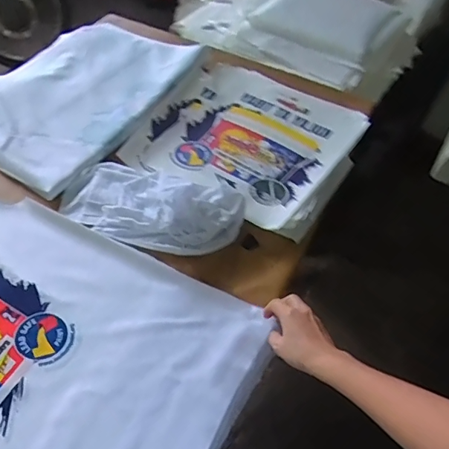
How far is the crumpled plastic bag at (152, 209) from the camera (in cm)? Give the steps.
Edges: (64, 193), (241, 227)
Actual span ≈ 31.3 cm
Apparent span = √((241 - 64)² + (227 - 193)²) = 180 px
Focal length ≈ 440 px
Depth = focal length · actual span / apparent span = 440 · 31.3 / 180 = 76.5 cm
